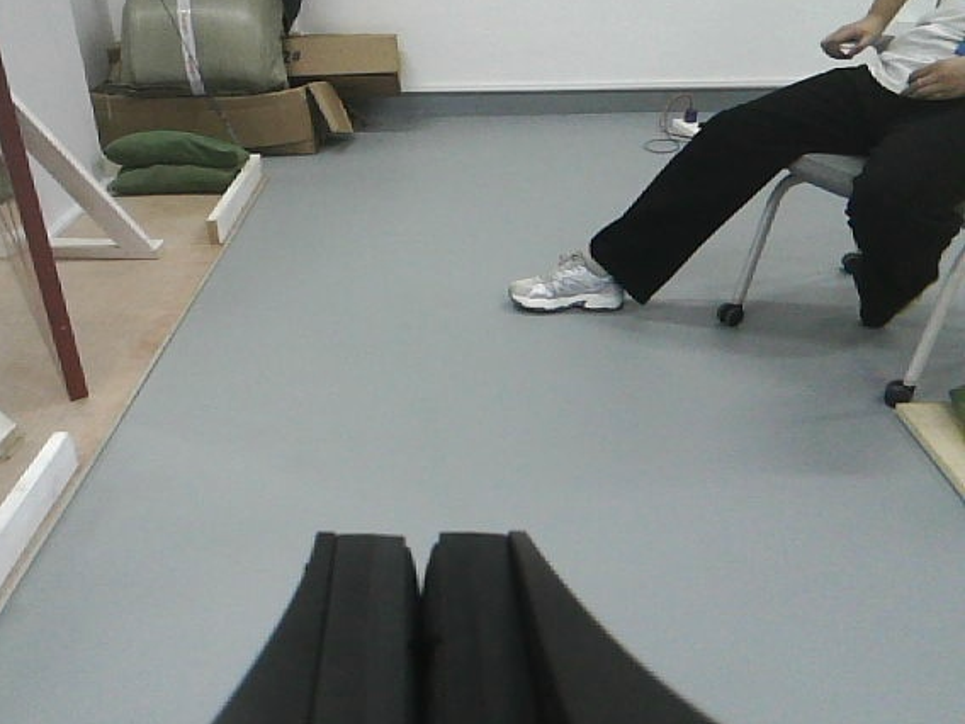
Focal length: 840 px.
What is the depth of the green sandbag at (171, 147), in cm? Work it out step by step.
Physical span ≈ 47.0 cm
Edge pixels: (106, 146), (245, 150)
Span in the image = √((245 - 106)² + (150 - 146)²) = 139 px
Depth = focal length · physical span / span in the image = 840 · 47.0 / 139 = 284.0 cm
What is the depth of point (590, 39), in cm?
361.4
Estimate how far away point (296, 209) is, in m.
2.819
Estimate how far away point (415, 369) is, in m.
1.918
